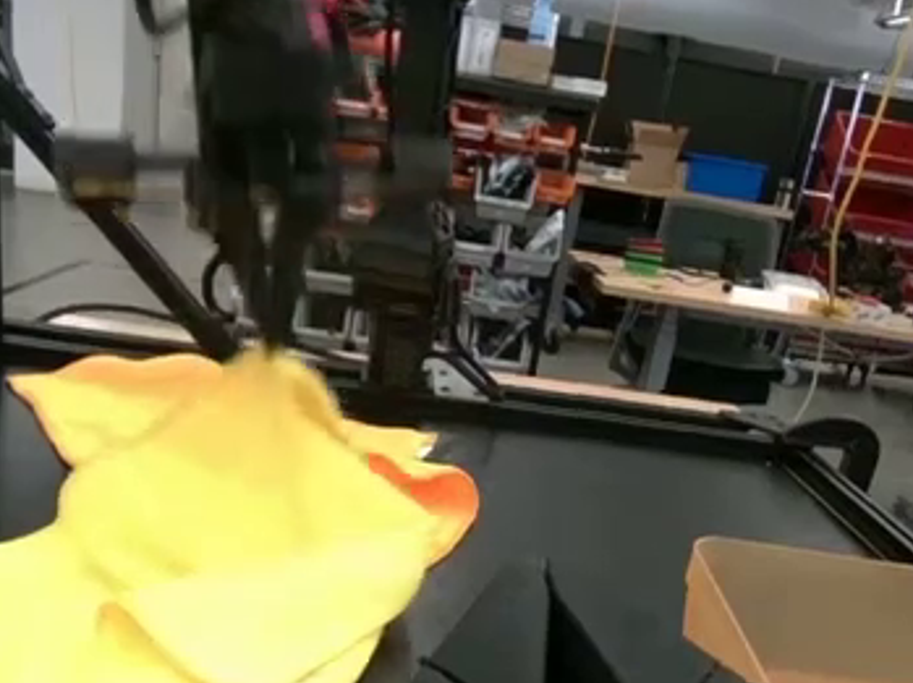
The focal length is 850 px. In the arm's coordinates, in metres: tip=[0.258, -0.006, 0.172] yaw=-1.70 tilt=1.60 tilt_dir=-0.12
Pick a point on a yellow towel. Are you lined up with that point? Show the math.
Yellow towel: pixel (147, 637)
Spot straight below the gripper: below the image
Offset right in the image ≈ -0.122 m
Offset up in the image ≈ 0.218 m
Image right, in the arm's axes = (cos(yaw), sin(yaw)) = (cos(-1.70), sin(-1.70)) = (-0.129, -0.992)
Image up, in the arm's axes = (-sin(yaw), cos(yaw)) = (0.992, -0.129)
Move = offset right * image right + offset up * image up = -0.122 * (-0.129, -0.992) + 0.218 * (0.992, -0.129) = (0.232, 0.093) m
New position = tip + move = (0.258, -0.006) + (0.232, 0.093) = (0.490, 0.087) m
Length of the move = sqrt(0.232^2 + 0.093^2) = 0.250 m
Lined up (within 0.02 m)? 0.250 >= 0.02, so no
